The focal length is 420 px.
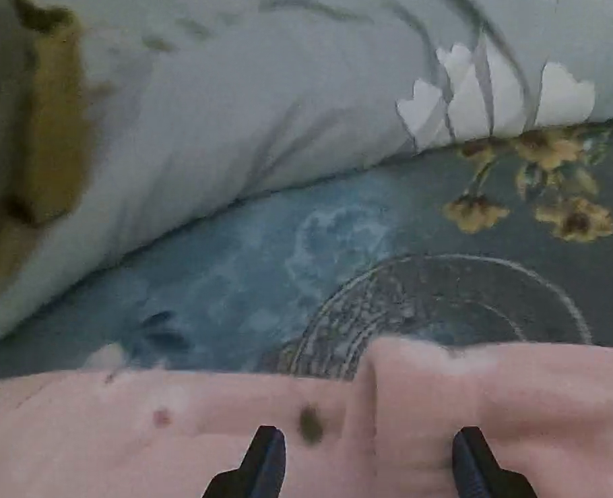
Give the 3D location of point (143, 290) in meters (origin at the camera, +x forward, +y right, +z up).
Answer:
(0.249, -0.105, -0.023)

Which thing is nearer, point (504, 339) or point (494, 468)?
point (494, 468)

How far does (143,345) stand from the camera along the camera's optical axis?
0.228 meters

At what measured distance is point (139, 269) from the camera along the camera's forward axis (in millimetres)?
259

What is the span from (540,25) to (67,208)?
12.80 inches

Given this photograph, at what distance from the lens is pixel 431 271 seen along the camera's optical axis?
0.189 metres

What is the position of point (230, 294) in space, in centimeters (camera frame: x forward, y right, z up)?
(22.3, -4.2, -2.4)

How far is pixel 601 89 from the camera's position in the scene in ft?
0.605

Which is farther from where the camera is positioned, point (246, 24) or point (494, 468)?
point (246, 24)

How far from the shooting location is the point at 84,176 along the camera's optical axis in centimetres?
25.9

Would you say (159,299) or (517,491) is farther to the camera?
(159,299)

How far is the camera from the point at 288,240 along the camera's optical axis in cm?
22.8

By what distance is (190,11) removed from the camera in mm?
370

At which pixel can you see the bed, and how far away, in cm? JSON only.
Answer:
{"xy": [382, 245], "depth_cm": 20.6}

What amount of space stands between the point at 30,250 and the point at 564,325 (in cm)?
33.4

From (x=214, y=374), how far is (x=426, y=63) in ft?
0.675

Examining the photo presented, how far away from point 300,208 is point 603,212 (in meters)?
0.166

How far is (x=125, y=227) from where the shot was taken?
25.2cm
